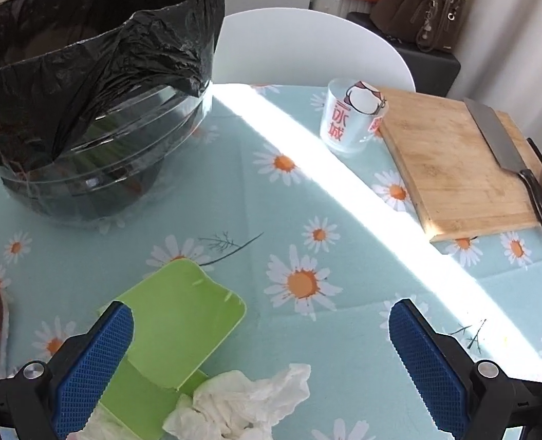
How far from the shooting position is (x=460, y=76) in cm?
90.4

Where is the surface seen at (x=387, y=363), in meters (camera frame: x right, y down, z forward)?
(0.101, 0.122, 0.238)

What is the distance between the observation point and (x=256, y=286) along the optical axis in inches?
10.29

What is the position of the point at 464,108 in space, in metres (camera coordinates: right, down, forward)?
(0.335, -0.189, 0.447)

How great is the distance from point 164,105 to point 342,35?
15.64 inches

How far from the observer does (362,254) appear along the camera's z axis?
0.958 feet

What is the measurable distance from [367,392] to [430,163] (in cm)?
27.4

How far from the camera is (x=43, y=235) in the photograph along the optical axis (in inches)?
9.96

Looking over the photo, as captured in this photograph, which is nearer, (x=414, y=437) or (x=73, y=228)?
(x=414, y=437)

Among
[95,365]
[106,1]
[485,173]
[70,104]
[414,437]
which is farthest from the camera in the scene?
[485,173]

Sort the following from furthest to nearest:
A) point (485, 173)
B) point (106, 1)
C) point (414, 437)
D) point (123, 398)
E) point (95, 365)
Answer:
point (485, 173)
point (106, 1)
point (414, 437)
point (123, 398)
point (95, 365)

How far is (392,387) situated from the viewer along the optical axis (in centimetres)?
22.7

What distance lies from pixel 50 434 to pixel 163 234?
24.1 cm

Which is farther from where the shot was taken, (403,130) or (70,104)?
(403,130)

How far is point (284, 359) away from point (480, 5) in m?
1.190

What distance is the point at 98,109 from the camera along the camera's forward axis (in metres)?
0.142

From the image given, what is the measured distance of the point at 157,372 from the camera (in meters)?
0.186

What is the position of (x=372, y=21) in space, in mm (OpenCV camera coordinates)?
(342, -648, 854)

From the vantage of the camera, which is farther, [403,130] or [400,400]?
[403,130]

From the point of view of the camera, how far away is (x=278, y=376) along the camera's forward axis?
188 millimetres

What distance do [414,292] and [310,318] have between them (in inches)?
4.28

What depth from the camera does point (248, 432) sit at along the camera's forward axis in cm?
16.9

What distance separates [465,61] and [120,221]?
45.74 inches
